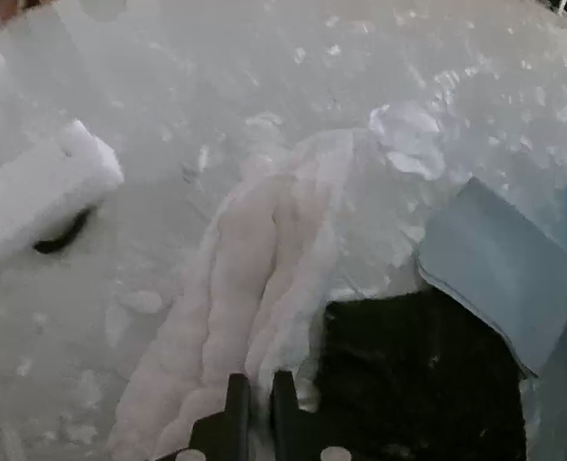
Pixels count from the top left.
**Question:** Along the viewing direction, how far away is the spot at pixel (402, 399)?
**Answer:** ~4.7 in.

**Question:** The spot at pixel (284, 302) — depth?
**Answer:** ~5.2 in.

**Question:** camera to the spot at pixel (298, 95) distance pls
**Answer:** ~7.9 in.

**Question:** is the spot at pixel (20, 201) closer than 10 in to the camera
(Y/N)
**Answer:** Y.

**Question:** between the spot at pixel (98, 144) and the spot at pixel (539, 363) which is further from camera
**Answer:** The spot at pixel (98, 144).

**Question:** what depth is the spot at pixel (242, 277) at
**Answer:** ~5.6 in.

